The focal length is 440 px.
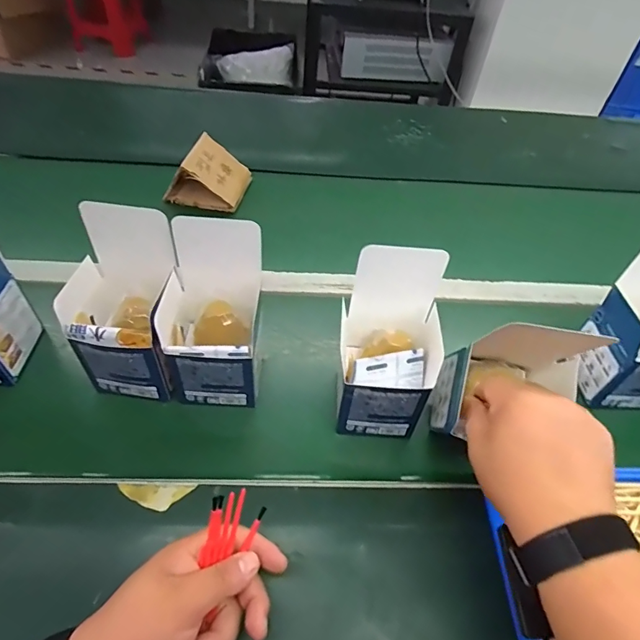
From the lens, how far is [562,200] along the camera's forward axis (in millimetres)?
830

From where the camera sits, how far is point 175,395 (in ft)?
1.593

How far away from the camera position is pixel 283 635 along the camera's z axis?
34.6cm

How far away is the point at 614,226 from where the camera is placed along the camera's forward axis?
0.801 meters

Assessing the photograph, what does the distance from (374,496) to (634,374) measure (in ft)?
0.973

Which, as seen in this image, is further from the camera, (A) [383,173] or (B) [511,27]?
(B) [511,27]

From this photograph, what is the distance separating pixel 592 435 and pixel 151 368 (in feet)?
1.222

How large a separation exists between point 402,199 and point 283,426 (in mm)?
511

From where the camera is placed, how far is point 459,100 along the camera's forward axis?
6.609 ft

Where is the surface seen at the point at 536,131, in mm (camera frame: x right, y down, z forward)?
(467, -406, 952)

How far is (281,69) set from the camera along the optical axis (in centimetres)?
238.0

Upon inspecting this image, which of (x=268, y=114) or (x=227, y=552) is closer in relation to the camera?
(x=227, y=552)

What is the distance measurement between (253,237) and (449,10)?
201.6 cm

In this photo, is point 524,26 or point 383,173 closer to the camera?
point 383,173

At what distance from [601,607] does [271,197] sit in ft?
2.308

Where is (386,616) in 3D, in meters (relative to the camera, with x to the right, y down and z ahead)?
(0.053, 0.237, 0.353)

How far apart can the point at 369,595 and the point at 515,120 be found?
986 millimetres

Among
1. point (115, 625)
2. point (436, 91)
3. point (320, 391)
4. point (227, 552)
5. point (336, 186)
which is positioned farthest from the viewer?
point (436, 91)

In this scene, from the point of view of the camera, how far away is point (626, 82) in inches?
75.58

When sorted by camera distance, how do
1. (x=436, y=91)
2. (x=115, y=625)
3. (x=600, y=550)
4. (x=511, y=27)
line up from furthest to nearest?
(x=436, y=91) > (x=511, y=27) > (x=115, y=625) > (x=600, y=550)

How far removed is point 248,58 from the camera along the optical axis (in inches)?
92.53

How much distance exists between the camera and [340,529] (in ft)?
1.316

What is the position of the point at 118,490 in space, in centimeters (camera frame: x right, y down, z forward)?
(-18.6, 15.7, 40.7)
